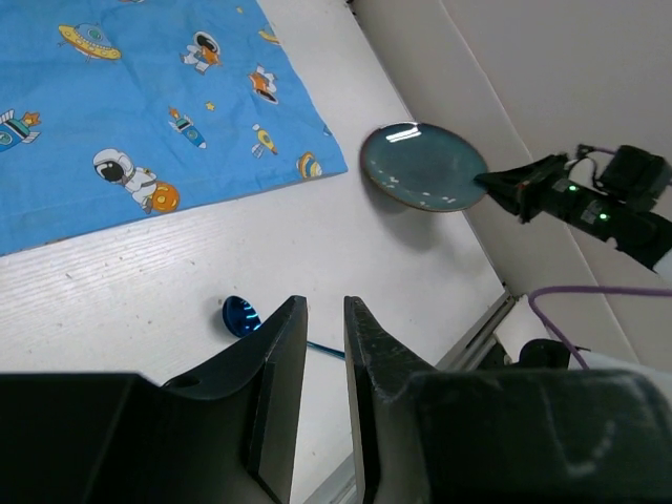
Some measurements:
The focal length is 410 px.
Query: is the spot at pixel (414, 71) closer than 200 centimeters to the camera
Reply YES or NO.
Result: YES.
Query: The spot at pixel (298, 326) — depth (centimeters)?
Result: 12 centimeters.
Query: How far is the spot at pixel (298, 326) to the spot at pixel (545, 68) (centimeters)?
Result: 79 centimeters.
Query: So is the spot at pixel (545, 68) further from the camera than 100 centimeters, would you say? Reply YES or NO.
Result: NO.
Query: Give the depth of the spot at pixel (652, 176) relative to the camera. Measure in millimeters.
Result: 488 millimeters.
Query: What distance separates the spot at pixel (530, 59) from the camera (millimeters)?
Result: 730 millimeters.
